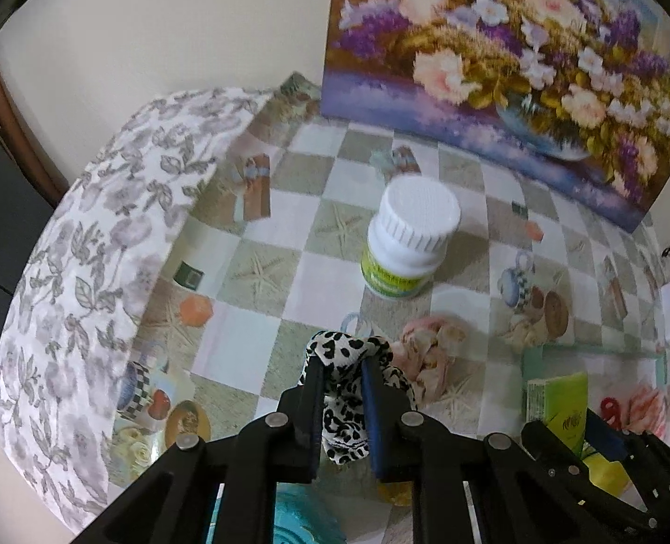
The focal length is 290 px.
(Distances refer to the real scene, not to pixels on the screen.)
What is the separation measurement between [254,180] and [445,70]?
0.877 ft

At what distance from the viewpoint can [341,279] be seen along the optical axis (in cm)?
25.2

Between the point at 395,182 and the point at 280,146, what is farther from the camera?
the point at 280,146

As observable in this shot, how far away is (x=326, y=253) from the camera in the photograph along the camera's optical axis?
26.3cm

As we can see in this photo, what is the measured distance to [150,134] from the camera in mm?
357

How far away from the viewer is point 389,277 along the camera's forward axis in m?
0.202

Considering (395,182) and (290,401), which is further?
(395,182)

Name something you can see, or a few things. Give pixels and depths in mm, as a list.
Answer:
- spotted scrunchie (345, 405): 113 mm

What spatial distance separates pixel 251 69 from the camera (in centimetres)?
39.2

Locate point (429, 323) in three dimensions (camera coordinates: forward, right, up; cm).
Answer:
(21.5, 7.4, -4.0)

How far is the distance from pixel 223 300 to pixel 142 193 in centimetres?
20.4

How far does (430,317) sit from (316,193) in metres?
0.171

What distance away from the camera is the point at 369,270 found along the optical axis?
0.714 ft

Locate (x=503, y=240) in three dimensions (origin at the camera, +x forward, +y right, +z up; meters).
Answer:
(0.279, 0.186, 0.038)

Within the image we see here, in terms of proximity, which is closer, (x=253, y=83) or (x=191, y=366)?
(x=191, y=366)

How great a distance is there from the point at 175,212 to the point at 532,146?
463 millimetres

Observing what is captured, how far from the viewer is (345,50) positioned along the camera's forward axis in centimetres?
28.1

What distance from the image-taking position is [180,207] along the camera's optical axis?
0.938 feet
